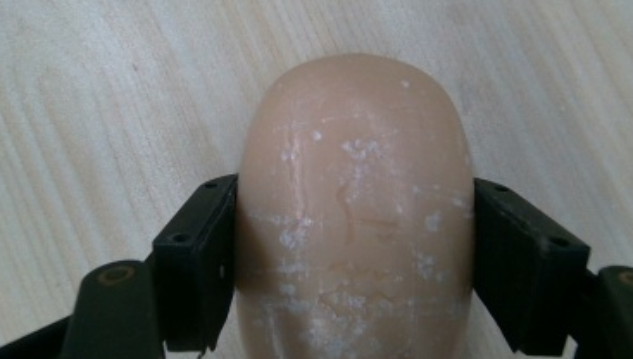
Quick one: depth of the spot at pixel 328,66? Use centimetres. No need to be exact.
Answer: Around 8 cm.
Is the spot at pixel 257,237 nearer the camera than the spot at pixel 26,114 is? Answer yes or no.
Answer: Yes
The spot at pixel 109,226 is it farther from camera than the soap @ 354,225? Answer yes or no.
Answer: Yes
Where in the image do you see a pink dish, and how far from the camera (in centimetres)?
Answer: This photo doesn't show any pink dish.
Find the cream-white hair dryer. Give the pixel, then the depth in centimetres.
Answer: I don't see a cream-white hair dryer.
